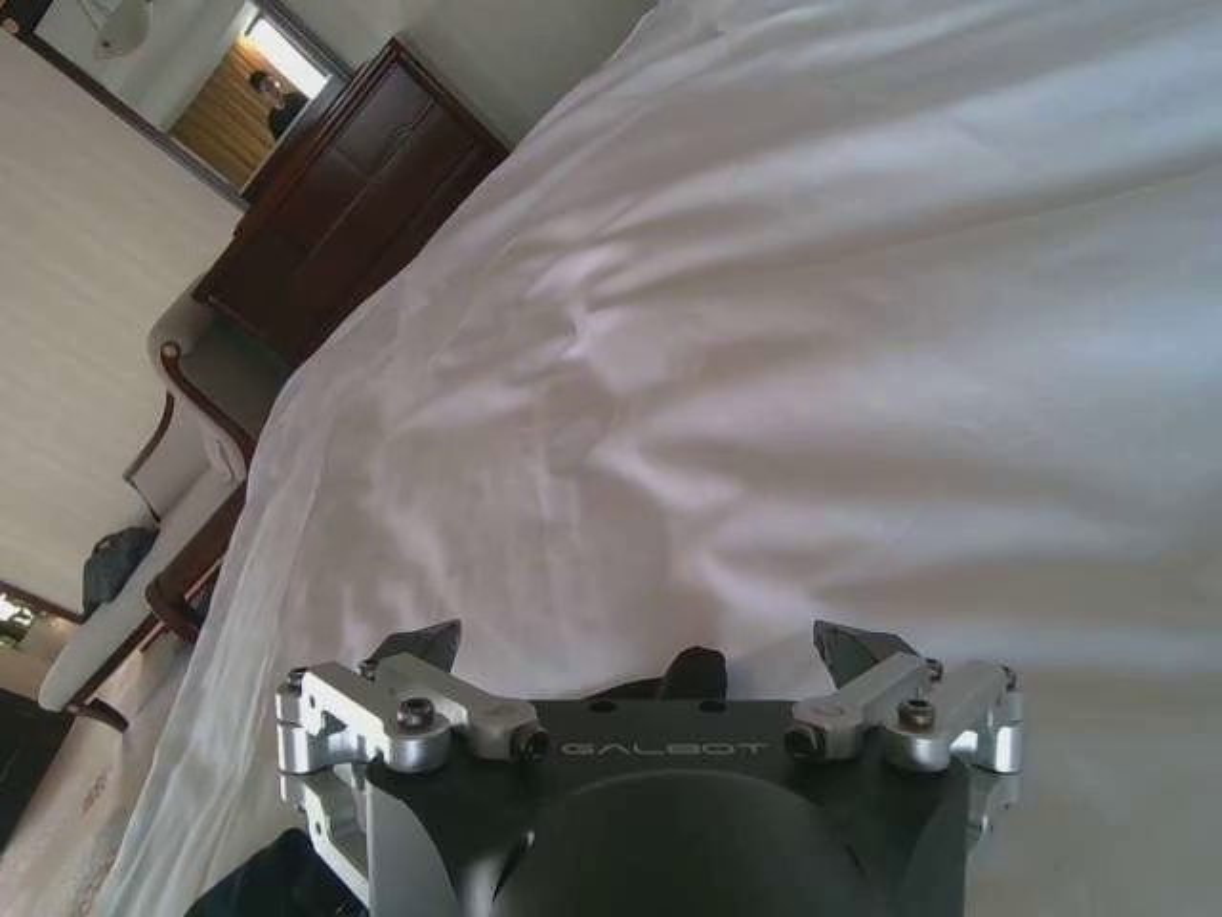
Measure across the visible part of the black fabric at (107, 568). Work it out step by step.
Actual size ≈ 42.4 cm
Opposite edges: (82, 603), (137, 528)
Size in the image = √((137 − 82)² + (603 − 528)²) = 93 px
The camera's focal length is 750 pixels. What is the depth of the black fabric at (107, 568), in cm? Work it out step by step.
Distance from the camera = focal length × actual size / size in the image = 750 × 42.4 / 93 = 341.9 cm
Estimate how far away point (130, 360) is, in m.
3.255
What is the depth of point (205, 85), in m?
2.733
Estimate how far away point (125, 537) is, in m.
3.279
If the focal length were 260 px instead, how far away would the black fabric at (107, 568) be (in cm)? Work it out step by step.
Distance from the camera = focal length × actual size / size in the image = 260 × 42.4 / 93 = 118.5 cm
